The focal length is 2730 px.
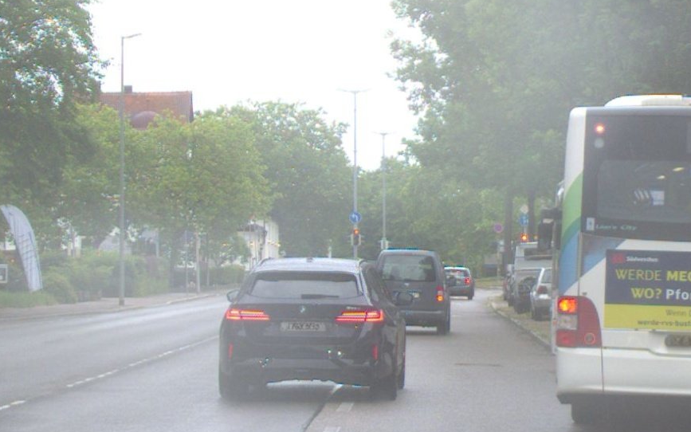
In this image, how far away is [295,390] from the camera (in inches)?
1102

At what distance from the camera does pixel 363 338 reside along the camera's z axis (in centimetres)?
2810

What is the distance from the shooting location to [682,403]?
2223 centimetres

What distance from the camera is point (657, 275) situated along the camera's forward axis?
21986 mm

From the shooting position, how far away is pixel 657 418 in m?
22.0

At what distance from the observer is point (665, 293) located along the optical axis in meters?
21.9

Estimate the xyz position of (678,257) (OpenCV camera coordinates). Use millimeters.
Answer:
(2678, 333, 21944)

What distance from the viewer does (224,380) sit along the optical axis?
2812 cm

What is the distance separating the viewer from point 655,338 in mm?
21945

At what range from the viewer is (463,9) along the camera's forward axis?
63.8m
